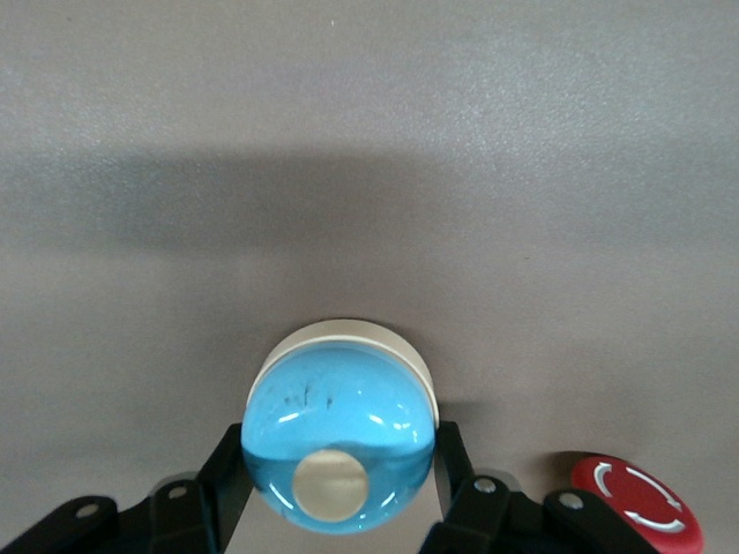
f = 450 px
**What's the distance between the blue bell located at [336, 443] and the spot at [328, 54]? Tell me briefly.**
Just about 11.1 centimetres.

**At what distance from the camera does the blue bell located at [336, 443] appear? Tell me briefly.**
Depth: 12.3 centimetres.

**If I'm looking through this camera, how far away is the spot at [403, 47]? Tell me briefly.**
About 12.9 centimetres from the camera.

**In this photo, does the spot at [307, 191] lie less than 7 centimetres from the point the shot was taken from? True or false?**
False

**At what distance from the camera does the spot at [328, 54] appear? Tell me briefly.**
It's 12.9 centimetres away.

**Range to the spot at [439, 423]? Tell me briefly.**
It's roughly 15.2 centimetres from the lens.

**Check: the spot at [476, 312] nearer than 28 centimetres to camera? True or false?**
True

